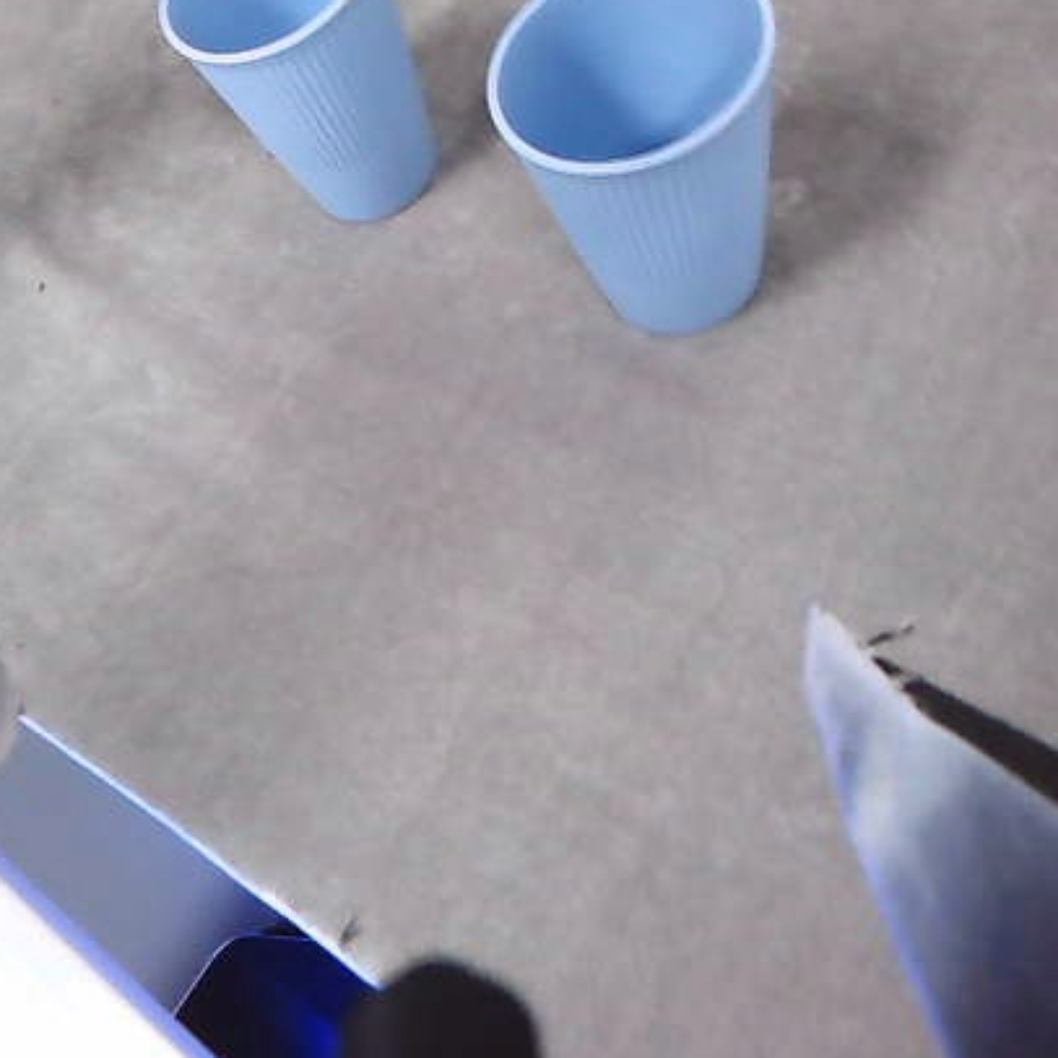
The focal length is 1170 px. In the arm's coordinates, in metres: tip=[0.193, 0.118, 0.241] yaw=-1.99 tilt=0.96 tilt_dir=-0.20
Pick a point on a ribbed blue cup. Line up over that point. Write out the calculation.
Ribbed blue cup: at (627, 79)
Spot straight below the gripper: (665, 966)
Error right in the image: about 0.024 m, after correcting for the viewing angle (in raw pixels, the point is left of the landing spot)
Error up in the image: about 0.257 m
Image right, in the arm's axes = (cos(yaw), sin(yaw)) = (cos(-1.99), sin(-1.99)) = (-0.407, -0.913)
Image up, in the arm's axes = (-sin(yaw), cos(yaw)) = (0.913, -0.407)
Move = error right * image right + error up * image up = 0.024 * (-0.407, -0.913) + 0.257 * (0.913, -0.407) = (0.225, -0.127) m
Goal = tip + move = (0.193, 0.118) + (0.225, -0.127) = (0.418, -0.009) m
Distance to move = sqrt(0.225^2 + (-0.127)^2) = 0.258 m
Already lined up (within 0.02 m)? 0.258 >= 0.02, so no
